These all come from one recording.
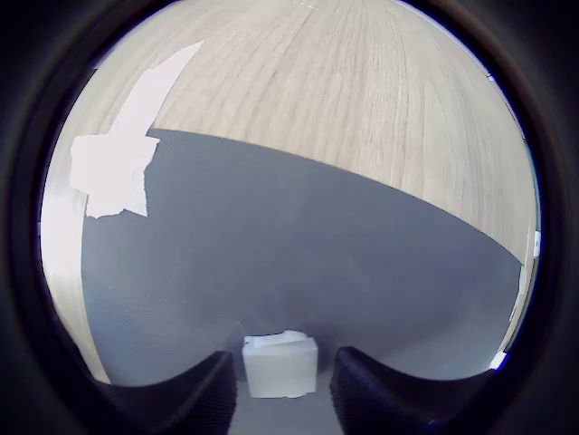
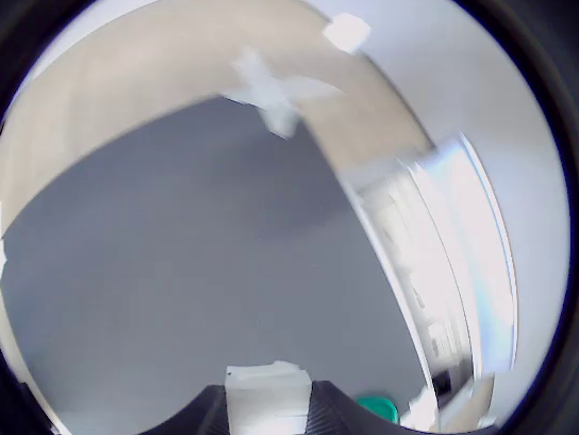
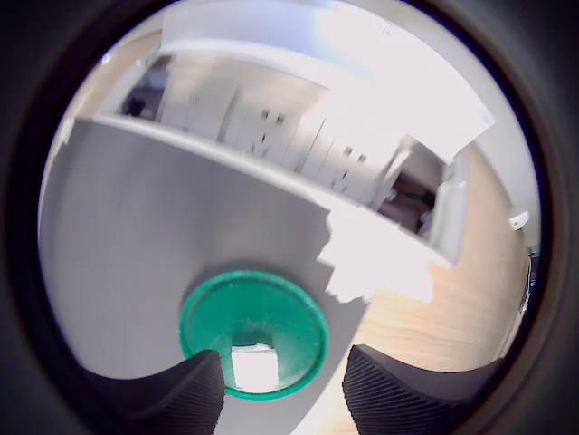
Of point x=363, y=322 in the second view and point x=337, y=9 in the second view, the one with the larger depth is point x=337, y=9 in the second view.
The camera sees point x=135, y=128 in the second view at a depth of 8.3 inches.
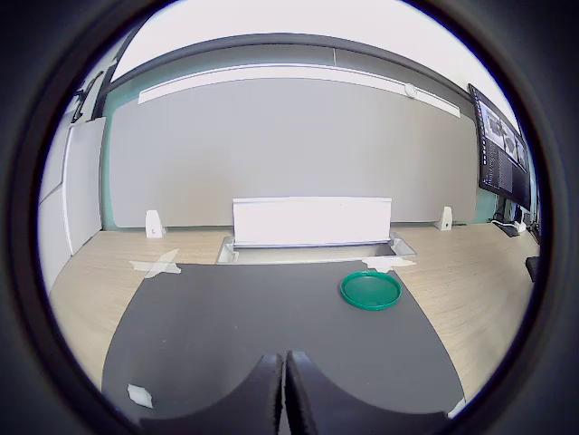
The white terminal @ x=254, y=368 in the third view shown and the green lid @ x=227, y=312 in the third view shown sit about 1.5 inches from each other.
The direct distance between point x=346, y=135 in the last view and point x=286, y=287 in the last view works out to 11.7 inches.
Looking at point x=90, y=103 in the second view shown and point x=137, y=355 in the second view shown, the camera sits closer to point x=137, y=355 in the second view shown.
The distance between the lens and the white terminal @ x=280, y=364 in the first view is 2.8 inches.
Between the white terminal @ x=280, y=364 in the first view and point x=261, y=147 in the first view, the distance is 2.9 inches.
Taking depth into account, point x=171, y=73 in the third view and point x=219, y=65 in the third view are 1.7 inches apart.
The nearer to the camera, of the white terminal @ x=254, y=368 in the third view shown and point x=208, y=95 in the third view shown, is the white terminal @ x=254, y=368 in the third view shown.
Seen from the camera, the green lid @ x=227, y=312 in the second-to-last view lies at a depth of 4.9 inches.
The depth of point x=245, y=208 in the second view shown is 8.5 inches.
